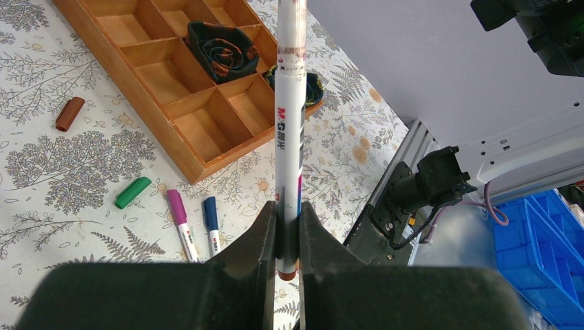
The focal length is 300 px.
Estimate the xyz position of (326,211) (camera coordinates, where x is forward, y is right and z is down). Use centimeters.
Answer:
(47.2, 5.2, 7.0)

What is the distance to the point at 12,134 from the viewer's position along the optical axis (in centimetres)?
28.3

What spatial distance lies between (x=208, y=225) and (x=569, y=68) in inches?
14.09

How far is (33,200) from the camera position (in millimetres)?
271

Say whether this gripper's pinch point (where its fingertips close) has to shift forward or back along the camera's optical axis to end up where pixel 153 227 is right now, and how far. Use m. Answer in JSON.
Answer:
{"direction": "forward", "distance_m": 0.170}

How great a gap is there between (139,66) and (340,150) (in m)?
0.353

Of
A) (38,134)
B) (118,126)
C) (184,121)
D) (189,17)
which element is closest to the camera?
(38,134)

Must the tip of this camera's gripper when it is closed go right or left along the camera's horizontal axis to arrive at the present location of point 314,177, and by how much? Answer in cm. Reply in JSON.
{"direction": "right", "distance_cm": 3.7}

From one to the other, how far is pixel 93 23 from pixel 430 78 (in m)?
0.695

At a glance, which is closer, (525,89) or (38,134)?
(38,134)

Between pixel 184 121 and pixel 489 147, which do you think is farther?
pixel 489 147

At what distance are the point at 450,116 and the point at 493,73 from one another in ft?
0.444

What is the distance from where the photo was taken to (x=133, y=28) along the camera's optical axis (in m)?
0.410

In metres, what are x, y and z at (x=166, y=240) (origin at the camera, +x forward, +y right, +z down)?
(0.321, -0.138, 0.080)

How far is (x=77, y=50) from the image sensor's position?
1.166 ft

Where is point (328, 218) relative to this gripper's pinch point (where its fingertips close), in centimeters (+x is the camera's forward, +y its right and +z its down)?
(32.0, 5.9, 6.2)

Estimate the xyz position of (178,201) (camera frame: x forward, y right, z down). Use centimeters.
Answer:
(33.6, -13.1, 3.8)

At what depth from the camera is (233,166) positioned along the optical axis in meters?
0.410

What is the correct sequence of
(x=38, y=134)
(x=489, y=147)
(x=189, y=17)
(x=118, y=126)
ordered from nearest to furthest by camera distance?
(x=38, y=134), (x=118, y=126), (x=489, y=147), (x=189, y=17)

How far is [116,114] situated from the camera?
13.71 inches

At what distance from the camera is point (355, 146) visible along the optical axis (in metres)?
0.591

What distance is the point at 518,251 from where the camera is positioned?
0.672m

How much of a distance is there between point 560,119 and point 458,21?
0.365 meters

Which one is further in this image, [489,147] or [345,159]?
[345,159]

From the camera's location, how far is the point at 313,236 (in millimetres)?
96

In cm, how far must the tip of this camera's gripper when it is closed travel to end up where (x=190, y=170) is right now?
23.3
